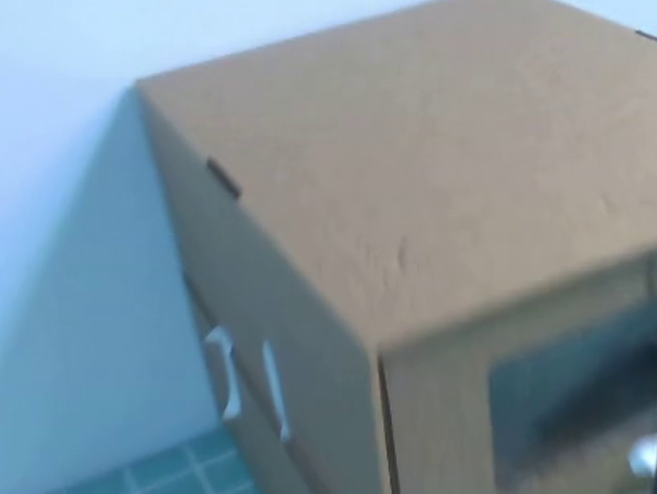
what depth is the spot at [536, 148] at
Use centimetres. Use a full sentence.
The spot at [536, 148] has a depth from the camera of 48.8 centimetres.
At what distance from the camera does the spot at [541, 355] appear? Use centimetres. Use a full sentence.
The distance from the camera to the spot at [541, 355] is 41.2 centimetres.
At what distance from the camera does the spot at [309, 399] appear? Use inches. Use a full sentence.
In this image, the depth of the spot at [309, 399] is roughly 18.7 inches.
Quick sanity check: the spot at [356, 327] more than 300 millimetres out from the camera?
Yes.
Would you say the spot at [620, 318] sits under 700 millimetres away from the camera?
Yes.
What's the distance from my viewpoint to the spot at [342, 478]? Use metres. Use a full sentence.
The depth of the spot at [342, 478] is 0.463 metres.
